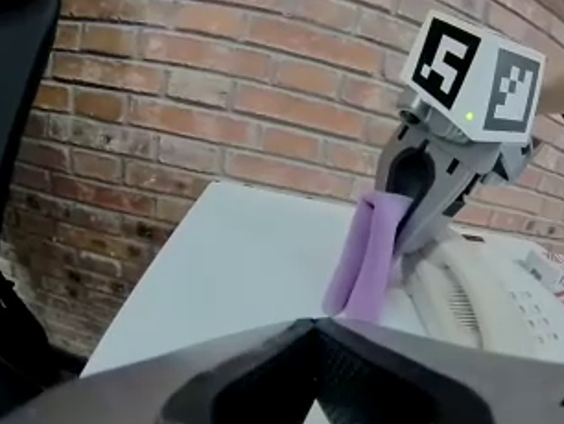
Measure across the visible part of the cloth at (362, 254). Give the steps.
Actual size ~ 4.1 cm
Endpoints: (344, 250), (390, 262)
Apparent size = sqrt((390 - 344)**2 + (262 - 250)**2) = 48 px
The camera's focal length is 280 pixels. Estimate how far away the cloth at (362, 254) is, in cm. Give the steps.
Distance = focal length * actual size / apparent size = 280 * 4.1 / 48 = 23.9 cm
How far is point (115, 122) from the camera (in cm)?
44.6
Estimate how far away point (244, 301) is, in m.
0.238
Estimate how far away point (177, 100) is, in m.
0.449
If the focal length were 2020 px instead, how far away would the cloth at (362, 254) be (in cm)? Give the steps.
Distance = focal length * actual size / apparent size = 2020 * 4.1 / 48 = 172.5 cm
